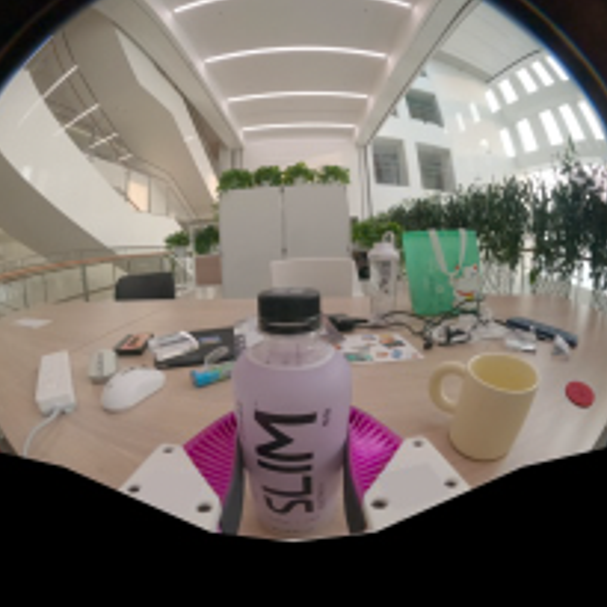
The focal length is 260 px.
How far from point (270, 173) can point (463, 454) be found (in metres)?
3.334

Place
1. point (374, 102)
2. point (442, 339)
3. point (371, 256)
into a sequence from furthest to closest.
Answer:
point (374, 102) → point (371, 256) → point (442, 339)

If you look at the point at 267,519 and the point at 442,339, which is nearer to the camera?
the point at 267,519

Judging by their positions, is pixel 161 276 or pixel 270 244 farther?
pixel 270 244

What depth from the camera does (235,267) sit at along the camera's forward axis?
3074 millimetres

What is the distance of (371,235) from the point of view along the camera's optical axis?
3109mm

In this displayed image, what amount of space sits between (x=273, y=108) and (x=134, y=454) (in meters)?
7.746

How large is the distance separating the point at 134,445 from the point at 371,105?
7354mm

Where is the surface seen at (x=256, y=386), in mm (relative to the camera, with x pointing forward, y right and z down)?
(92, -18, 31)

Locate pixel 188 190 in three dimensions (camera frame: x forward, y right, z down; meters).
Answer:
(5.841, -3.001, -2.969)

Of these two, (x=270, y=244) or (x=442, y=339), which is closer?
(x=442, y=339)

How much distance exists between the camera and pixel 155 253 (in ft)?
14.659

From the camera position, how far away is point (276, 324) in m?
0.098

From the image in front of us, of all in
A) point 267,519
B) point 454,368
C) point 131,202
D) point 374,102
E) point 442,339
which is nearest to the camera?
point 267,519

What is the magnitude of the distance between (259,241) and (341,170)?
1.399m

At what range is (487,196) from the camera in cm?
241.0

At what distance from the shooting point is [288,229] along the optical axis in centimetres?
297.9

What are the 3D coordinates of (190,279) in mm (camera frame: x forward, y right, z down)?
(3271, -1522, -326)

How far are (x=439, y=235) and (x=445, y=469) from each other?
2.441ft

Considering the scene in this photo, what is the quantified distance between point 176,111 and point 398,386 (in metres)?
5.785

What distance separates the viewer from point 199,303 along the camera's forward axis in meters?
1.020

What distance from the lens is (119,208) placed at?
321.3 centimetres

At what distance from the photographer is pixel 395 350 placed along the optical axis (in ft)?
1.597
